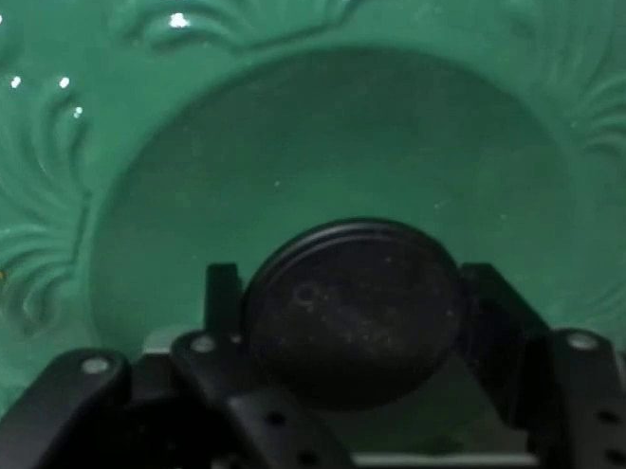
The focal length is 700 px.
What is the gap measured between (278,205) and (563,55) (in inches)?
2.65

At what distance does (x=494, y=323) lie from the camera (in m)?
0.149

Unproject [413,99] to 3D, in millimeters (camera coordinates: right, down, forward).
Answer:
(21, -29, 149)

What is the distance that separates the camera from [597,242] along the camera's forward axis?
174mm

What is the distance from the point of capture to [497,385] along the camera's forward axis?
0.488 ft

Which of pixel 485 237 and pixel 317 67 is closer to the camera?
pixel 317 67

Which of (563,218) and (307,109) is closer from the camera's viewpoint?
(307,109)

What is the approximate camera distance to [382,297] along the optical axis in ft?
0.496

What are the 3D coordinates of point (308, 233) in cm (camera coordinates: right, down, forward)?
(-0.1, 0.0, 14.6)

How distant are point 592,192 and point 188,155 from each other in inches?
3.63

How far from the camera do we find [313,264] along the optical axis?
0.146 metres

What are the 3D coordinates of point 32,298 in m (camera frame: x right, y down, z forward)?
(-0.065, 0.015, 0.155)

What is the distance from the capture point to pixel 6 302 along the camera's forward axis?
155 millimetres

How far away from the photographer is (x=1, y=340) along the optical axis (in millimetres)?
160

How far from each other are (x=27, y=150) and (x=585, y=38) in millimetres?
119

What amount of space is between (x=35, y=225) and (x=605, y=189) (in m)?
0.129

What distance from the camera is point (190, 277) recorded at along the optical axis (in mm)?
160

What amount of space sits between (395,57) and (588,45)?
0.136 ft

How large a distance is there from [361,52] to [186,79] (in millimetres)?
36

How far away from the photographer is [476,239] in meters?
0.168

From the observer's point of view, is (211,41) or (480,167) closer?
(211,41)
